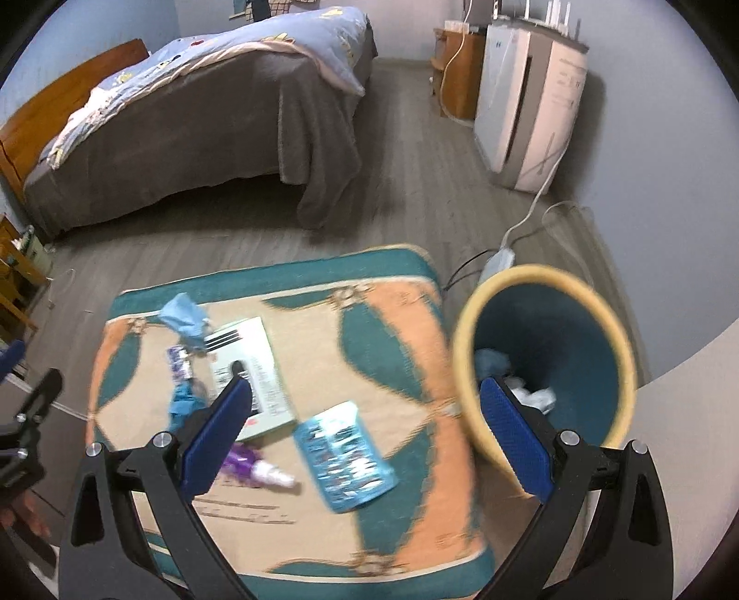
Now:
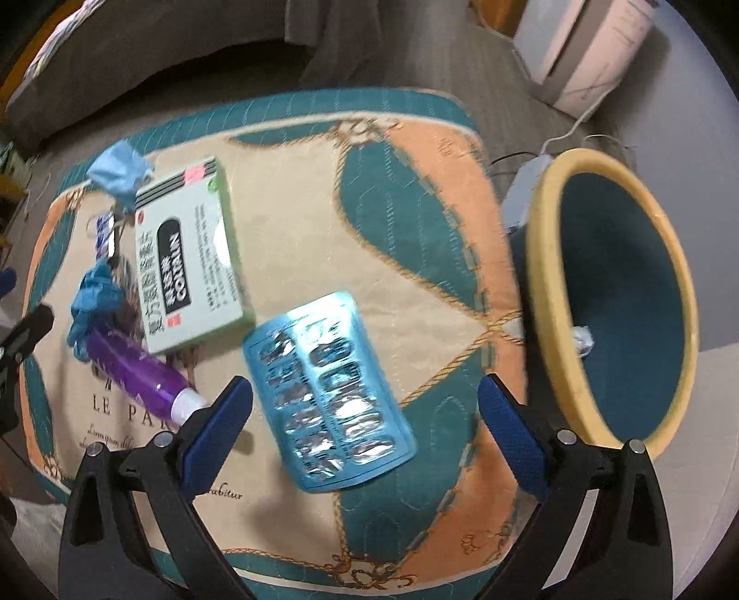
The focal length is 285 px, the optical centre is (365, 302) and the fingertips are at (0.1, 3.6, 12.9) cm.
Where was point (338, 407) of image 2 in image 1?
[350, 462]
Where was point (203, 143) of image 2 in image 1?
[244, 301]
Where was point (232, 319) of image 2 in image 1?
[287, 420]
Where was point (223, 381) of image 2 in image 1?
[281, 454]
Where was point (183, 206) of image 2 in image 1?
[245, 353]
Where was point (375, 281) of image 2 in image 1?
[365, 394]
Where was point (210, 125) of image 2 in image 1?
[245, 288]
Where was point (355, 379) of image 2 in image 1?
[359, 446]
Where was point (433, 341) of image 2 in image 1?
[399, 423]
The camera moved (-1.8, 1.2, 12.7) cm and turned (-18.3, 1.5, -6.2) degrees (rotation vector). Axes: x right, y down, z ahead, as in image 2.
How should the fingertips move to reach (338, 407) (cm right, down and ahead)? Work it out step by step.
In image 1: (350, 462)
Lens distortion: too large to triangulate
Depth by eye ≈ 13.1 cm
Right of the camera ≈ -1.3 cm
Down from the camera ≈ 5.1 cm
Offset = (right, down, depth) - fingertips = (-1.3, 5.1, 13.1) - (0.1, 3.6, 12.9) = (-1.4, 1.5, 0.2) cm
Would closing now pinch that exact spot? maybe
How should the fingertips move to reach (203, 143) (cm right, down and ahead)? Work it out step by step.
In image 1: (244, 301)
Lens distortion: too large to triangulate
Depth by eye ≈ 17.8 cm
Right of the camera ≈ -13.3 cm
Down from the camera ≈ -13.0 cm
Offset = (right, down, depth) - fingertips = (-13.3, -13.0, 17.8) - (0.1, 3.6, 12.9) = (-13.4, -16.6, 4.9) cm
Would closing now pinch that exact spot? no
